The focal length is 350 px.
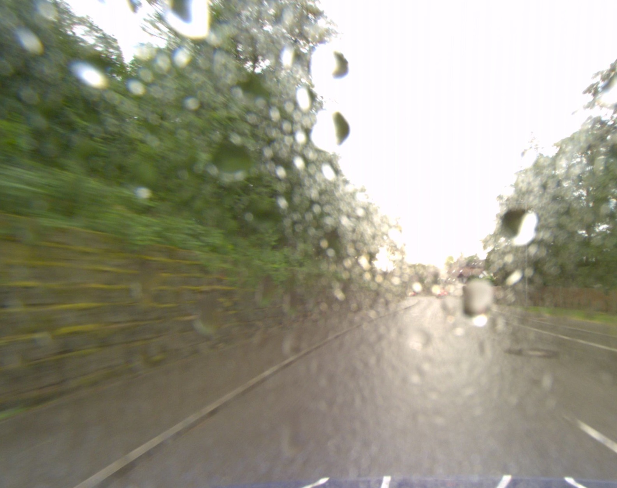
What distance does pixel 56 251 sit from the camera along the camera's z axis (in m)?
7.04

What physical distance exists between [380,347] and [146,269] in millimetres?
6732

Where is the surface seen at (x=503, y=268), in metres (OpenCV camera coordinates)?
(18.87, 2.10, 31.11)

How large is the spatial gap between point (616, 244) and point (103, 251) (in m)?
19.2

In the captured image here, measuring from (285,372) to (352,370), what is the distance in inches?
56.0

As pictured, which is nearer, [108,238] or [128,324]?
[128,324]

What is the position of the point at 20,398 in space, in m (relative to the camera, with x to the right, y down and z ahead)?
(-3.65, 2.07, 5.35)

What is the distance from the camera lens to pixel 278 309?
569 inches

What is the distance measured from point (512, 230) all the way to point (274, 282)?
90.5ft

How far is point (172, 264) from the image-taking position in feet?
32.4

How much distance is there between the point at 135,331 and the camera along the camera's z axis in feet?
24.4

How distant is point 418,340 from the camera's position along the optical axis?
12.2 meters

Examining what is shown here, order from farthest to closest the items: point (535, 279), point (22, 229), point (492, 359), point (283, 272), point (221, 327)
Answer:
point (535, 279) → point (283, 272) → point (221, 327) → point (492, 359) → point (22, 229)

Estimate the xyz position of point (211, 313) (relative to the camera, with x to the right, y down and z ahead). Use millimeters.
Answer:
(-2470, 1924, 10211)

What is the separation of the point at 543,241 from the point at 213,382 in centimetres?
3004

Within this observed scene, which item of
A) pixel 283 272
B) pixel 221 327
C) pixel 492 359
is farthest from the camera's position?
pixel 283 272

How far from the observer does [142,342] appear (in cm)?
753

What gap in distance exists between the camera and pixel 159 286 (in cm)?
890

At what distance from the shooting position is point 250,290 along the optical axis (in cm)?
1318

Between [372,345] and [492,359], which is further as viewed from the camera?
[372,345]

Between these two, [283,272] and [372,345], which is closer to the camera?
[372,345]

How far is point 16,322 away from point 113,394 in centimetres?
168

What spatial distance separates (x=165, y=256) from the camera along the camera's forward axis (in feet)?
31.8
